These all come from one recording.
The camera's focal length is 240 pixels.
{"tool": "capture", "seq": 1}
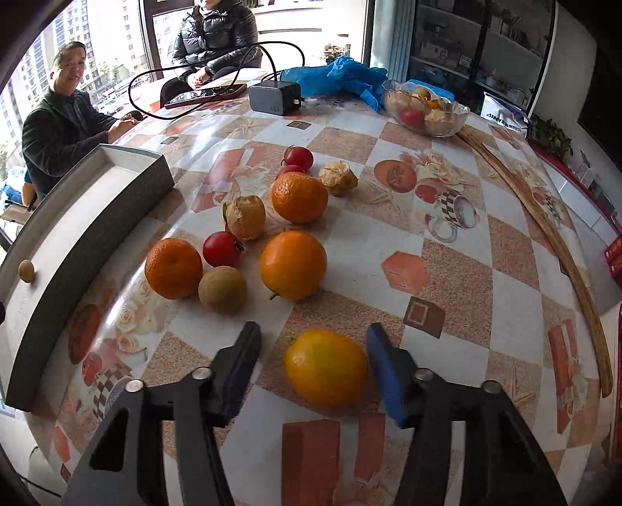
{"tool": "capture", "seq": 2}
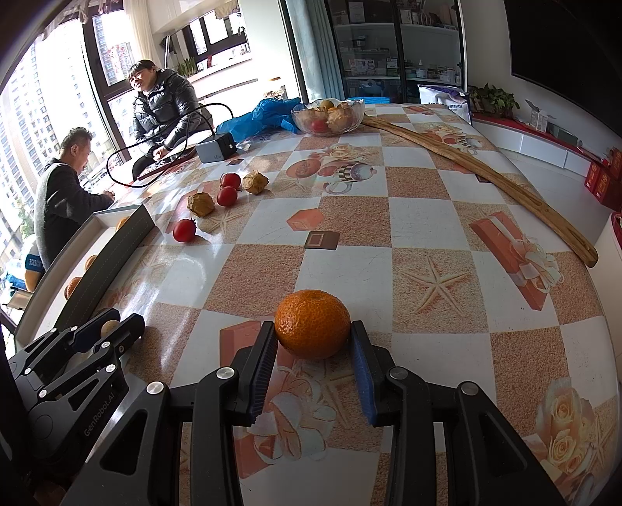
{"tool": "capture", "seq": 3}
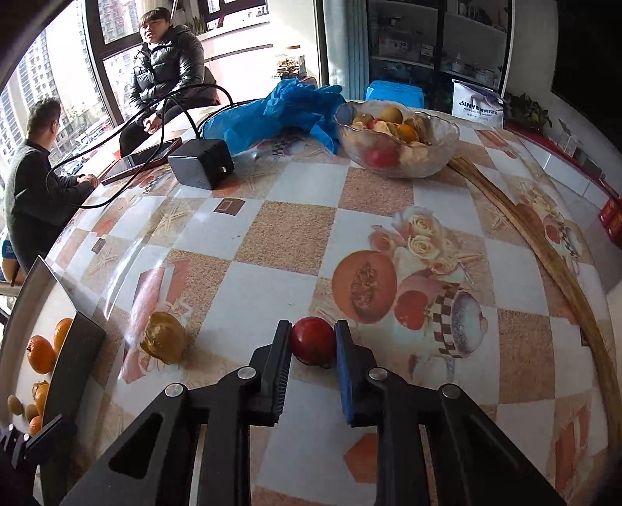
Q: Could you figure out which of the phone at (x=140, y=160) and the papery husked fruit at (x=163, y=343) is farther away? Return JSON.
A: {"answer": "phone"}
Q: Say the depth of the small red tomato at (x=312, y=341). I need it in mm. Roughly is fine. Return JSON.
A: {"answer_mm": 109}
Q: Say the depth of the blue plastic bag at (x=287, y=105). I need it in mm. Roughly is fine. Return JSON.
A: {"answer_mm": 237}
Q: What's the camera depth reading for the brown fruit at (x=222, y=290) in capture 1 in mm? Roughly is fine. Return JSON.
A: {"answer_mm": 114}
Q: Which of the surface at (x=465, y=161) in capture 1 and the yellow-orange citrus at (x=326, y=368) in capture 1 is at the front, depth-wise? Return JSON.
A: {"answer": "yellow-orange citrus at (x=326, y=368) in capture 1"}
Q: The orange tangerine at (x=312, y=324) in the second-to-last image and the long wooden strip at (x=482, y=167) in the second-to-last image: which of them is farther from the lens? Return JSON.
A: {"answer": "long wooden strip"}
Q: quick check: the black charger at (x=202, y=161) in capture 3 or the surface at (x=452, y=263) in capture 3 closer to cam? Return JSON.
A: {"answer": "surface at (x=452, y=263) in capture 3"}
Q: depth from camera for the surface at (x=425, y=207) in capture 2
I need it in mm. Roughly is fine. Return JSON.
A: {"answer_mm": 190}
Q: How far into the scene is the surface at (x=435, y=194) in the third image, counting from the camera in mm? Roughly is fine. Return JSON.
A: {"answer_mm": 200}
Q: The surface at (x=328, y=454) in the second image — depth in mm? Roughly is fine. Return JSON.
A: {"answer_mm": 85}
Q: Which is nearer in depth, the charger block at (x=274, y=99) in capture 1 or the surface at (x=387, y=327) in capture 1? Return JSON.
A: {"answer": "surface at (x=387, y=327) in capture 1"}
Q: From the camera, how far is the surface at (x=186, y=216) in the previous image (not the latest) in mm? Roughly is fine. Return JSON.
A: {"answer_mm": 253}
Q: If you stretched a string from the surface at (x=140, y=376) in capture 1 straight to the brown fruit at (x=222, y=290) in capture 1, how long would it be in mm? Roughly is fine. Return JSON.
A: {"answer_mm": 78}
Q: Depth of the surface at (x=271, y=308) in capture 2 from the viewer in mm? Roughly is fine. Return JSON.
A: {"answer_mm": 147}
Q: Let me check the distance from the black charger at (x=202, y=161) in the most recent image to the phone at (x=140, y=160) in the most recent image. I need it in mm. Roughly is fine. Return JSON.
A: {"answer_mm": 221}
